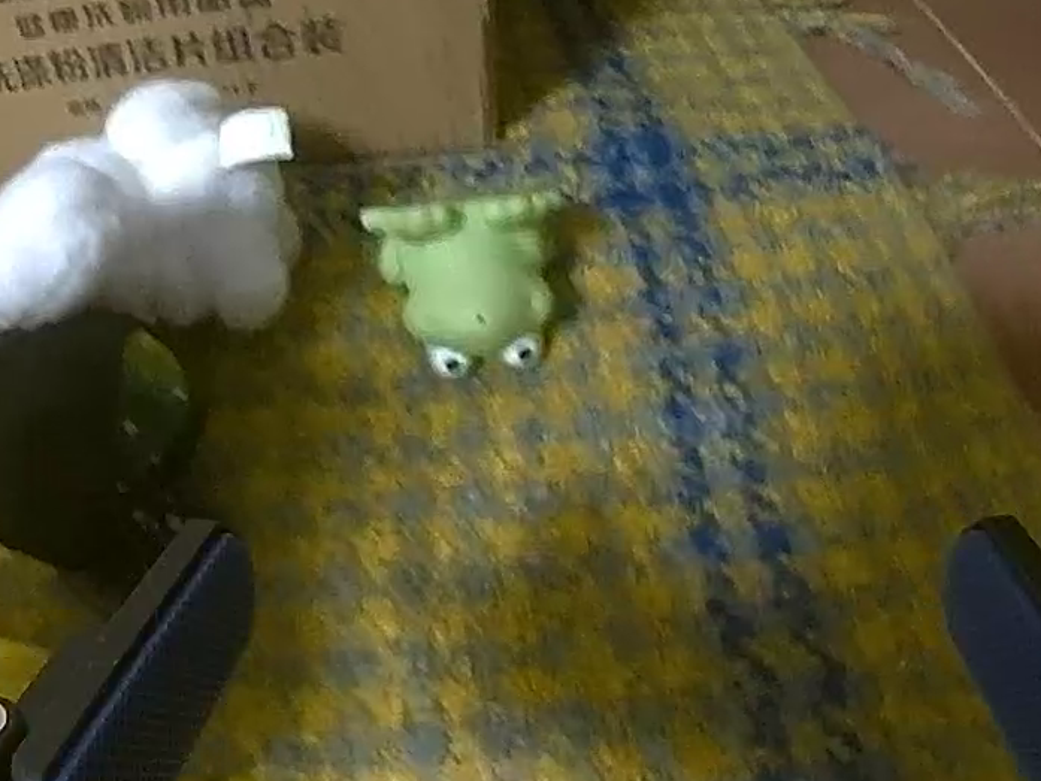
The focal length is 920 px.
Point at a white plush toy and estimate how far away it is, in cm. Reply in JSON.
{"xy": [166, 214], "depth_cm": 21.6}
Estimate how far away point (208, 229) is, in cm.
22.1
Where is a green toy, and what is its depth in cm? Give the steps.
Pixel: (465, 262)
Endpoints: (462, 202), (477, 361)
Apparent size = √((477 − 462)² + (361 − 202)²) = 160 px
Physical size ≈ 4.2 cm
Distance from the camera = focal length × physical size / apparent size = 920 × 4.2 / 160 = 24.1 cm
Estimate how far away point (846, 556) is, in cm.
20.6
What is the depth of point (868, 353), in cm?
25.3
